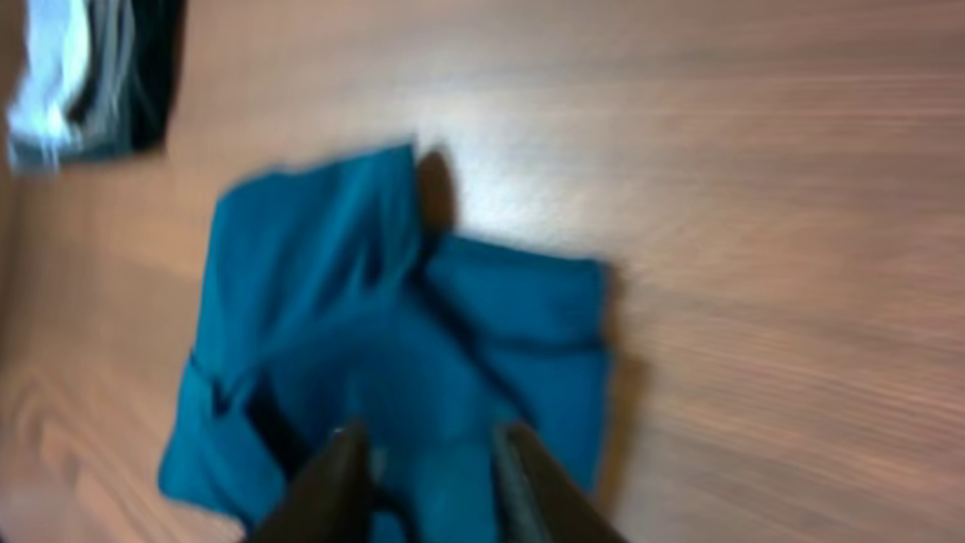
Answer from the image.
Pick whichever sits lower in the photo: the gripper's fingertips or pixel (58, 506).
pixel (58, 506)
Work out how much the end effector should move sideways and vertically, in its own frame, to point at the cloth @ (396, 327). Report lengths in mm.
27 left, 106 down
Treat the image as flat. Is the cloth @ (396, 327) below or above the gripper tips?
above
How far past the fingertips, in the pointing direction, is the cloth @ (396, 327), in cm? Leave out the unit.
18.8
